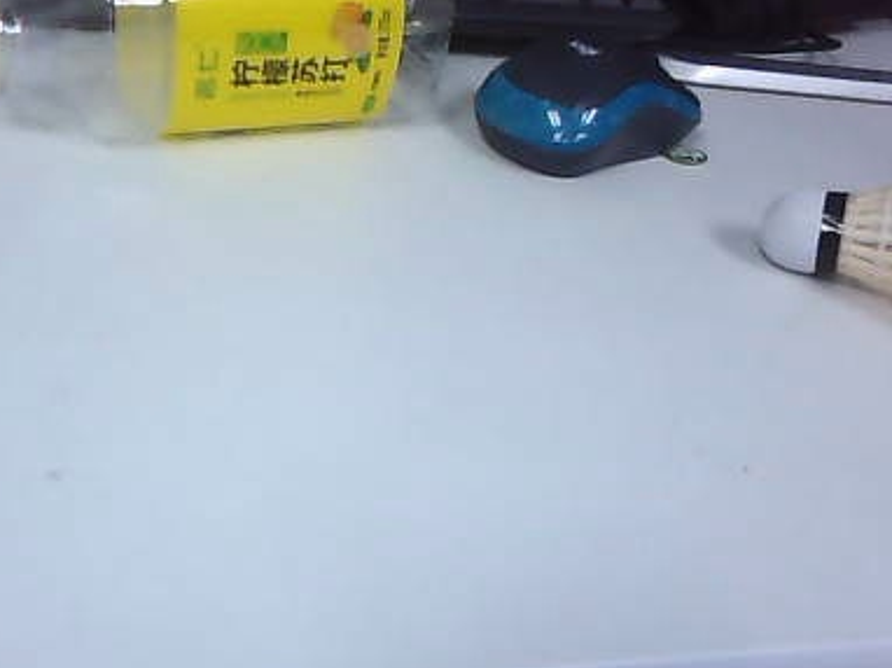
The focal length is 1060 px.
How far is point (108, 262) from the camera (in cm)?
30.2
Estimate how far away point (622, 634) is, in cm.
21.9
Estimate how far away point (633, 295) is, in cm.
32.7
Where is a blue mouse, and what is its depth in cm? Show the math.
Pixel: (570, 106)
Edge pixels: (481, 128), (671, 79)
Apparent size = sqrt((671 - 481)^2 + (128 - 79)^2) = 196 px
Physical size ≈ 7.3 cm
Depth = focal length * physical size / apparent size = 1060 * 7.3 / 196 = 39.5 cm
